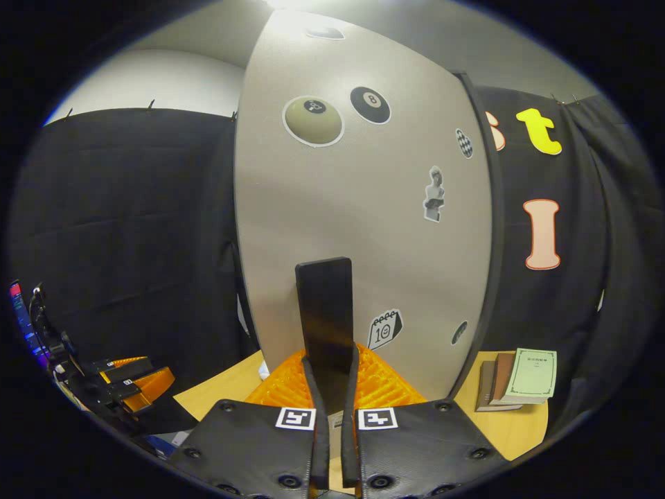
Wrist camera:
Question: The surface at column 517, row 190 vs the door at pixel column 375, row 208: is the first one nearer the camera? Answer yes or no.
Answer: no

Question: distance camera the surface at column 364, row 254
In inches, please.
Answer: 5.7 in

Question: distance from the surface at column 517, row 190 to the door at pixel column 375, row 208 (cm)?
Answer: 76.9 cm

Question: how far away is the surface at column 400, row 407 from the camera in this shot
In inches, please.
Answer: 2.6 in

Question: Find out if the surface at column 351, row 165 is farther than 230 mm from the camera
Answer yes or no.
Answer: no

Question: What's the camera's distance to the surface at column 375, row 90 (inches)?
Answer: 5.0 in

